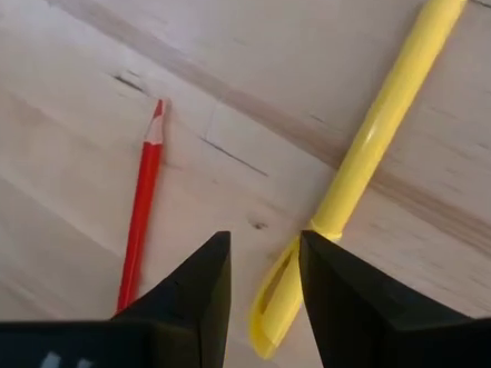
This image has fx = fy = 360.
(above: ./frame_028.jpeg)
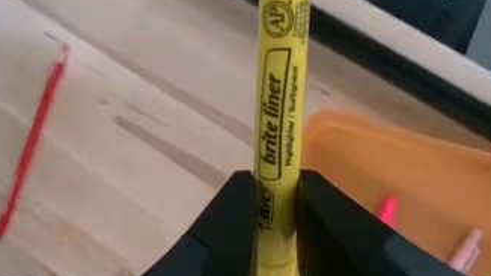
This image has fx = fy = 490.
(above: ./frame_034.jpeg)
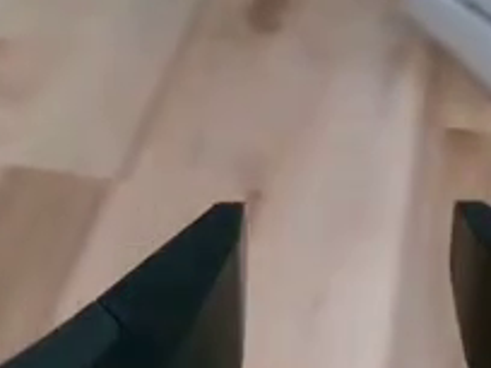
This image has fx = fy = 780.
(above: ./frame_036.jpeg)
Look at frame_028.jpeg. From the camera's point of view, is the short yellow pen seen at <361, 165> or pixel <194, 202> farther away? When pixel <194, 202> and the short yellow pen seen at <361, 165> are compared by camera distance, the farther is pixel <194, 202>.
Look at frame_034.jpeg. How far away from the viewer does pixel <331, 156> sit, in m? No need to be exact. Pixel <331, 156> lies at roughly 0.38 m from the camera.
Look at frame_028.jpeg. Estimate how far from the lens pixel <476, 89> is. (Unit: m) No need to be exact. The estimated depth of pixel <476, 89> from the camera is 0.10 m.
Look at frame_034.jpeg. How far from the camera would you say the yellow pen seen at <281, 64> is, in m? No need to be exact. Measured from the camera, the yellow pen seen at <281, 64> is 0.09 m away.
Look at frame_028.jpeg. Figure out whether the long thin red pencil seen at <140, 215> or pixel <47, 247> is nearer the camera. Measured from the camera, the closer of pixel <47, 247> and the long thin red pencil seen at <140, 215> is the long thin red pencil seen at <140, 215>.
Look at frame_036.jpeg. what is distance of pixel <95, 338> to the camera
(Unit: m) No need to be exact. From where the picture was taken, pixel <95, 338> is about 0.07 m away.
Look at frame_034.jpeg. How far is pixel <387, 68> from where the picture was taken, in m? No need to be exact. The distance between the lens and pixel <387, 68> is 0.36 m.
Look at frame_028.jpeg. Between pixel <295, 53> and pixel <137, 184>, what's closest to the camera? Between pixel <295, 53> and pixel <137, 184>, the one closer to the camera is pixel <295, 53>.
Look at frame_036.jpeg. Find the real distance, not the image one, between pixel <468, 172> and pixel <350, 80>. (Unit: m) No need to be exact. Pixel <468, 172> and pixel <350, 80> sit about 0.06 m from each other.
